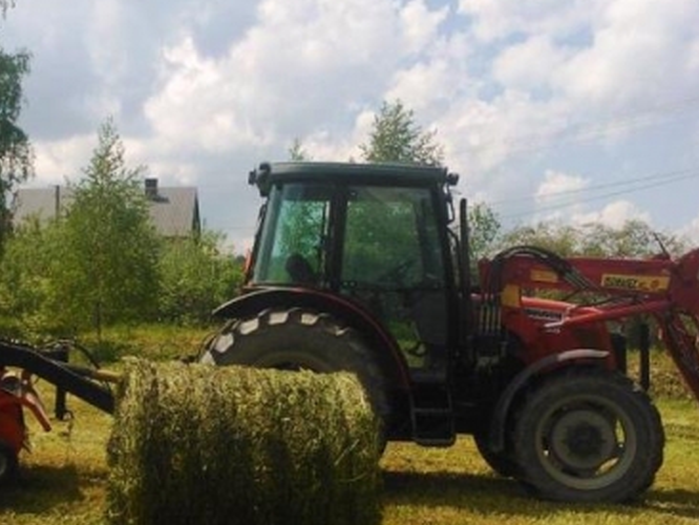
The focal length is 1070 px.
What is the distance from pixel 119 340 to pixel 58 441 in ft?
52.6

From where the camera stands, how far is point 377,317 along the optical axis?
809 centimetres

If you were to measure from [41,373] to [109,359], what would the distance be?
16.3 metres

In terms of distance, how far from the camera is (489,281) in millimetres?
8373

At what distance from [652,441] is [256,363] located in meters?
2.85

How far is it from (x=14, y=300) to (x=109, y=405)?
26.2m

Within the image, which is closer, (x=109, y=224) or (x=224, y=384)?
(x=224, y=384)

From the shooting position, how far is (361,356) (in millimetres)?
7634

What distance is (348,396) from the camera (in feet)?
18.2

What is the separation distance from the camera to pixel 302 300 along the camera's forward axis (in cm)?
799

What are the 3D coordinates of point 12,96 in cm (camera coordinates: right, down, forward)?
(-842, -418, 2626)

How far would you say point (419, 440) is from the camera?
7817mm

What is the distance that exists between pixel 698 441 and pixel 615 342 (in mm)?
3669

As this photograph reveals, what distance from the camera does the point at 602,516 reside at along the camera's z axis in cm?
722

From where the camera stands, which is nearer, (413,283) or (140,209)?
(413,283)

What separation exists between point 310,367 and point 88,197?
18.8 m

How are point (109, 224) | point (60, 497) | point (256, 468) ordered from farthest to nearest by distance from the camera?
point (109, 224)
point (60, 497)
point (256, 468)

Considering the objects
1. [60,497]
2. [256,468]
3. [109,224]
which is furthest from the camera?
[109,224]

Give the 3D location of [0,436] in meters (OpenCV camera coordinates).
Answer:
(-2.42, 1.21, 7.16)

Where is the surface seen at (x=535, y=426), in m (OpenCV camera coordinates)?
(1.32, 1.19, 7.87)

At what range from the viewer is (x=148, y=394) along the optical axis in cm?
518

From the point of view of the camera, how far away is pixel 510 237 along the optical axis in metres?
34.2

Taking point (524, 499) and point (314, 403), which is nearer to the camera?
point (314, 403)
